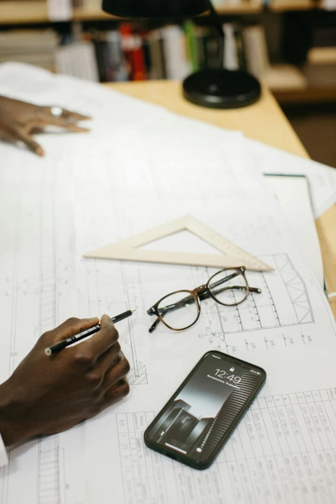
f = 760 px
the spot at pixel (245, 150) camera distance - 1.230 m
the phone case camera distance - 0.775 m
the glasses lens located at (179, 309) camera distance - 0.918 m
